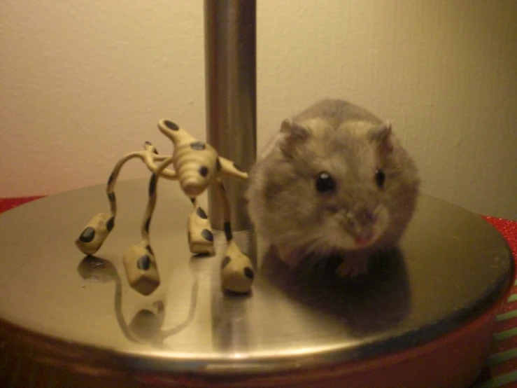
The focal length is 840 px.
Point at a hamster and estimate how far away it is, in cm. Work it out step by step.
Pixel: (332, 186)
Endpoints: (257, 230), (404, 148)
Size in the image = √((404 − 257)² + (230 − 148)²) = 168 px
Physical size ≈ 6.2 cm
Distance = focal length × physical size / size in the image = 840 × 6.2 / 168 = 31.0 cm
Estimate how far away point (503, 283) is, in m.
0.300
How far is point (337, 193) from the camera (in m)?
0.297
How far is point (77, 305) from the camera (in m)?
0.285
